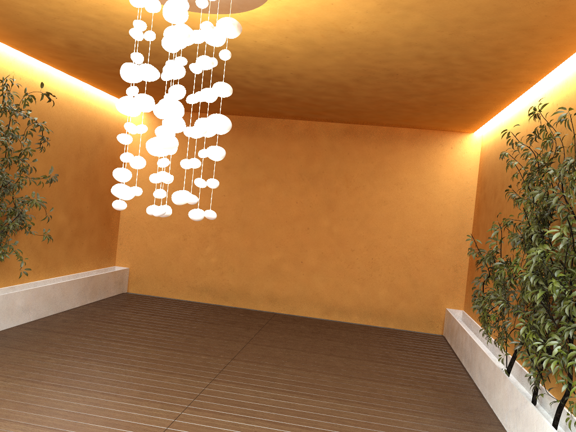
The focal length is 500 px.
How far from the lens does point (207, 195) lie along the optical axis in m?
7.93

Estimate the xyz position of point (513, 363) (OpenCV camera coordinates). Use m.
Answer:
(1.97, 1.29, 4.36)

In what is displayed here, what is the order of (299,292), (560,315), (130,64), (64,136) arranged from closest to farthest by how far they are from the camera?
(130,64) < (560,315) < (64,136) < (299,292)

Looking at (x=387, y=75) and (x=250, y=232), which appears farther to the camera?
(x=250, y=232)

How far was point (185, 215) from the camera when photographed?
7.98 m

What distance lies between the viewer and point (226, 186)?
788 cm

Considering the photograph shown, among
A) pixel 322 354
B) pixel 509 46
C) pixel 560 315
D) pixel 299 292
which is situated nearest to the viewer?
pixel 560 315

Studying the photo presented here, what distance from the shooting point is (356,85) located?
209 inches

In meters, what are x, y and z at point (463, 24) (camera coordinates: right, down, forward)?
(1.21, -1.32, 3.44)

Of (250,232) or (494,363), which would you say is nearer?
(494,363)

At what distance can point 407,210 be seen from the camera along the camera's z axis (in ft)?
24.4

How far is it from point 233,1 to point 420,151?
4.77 metres

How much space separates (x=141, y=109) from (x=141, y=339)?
134 inches

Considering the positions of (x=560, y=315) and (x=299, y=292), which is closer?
(x=560, y=315)

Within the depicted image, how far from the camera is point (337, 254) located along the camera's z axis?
24.9 feet

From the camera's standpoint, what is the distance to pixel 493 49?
3859 millimetres

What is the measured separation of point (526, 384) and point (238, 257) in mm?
4596

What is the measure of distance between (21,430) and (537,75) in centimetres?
484

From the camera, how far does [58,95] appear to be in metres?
6.27

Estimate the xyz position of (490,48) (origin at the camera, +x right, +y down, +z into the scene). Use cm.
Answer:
(156, -129, 383)

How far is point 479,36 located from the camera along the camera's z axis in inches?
142

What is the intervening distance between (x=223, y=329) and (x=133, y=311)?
4.49 feet

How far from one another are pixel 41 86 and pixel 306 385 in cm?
415
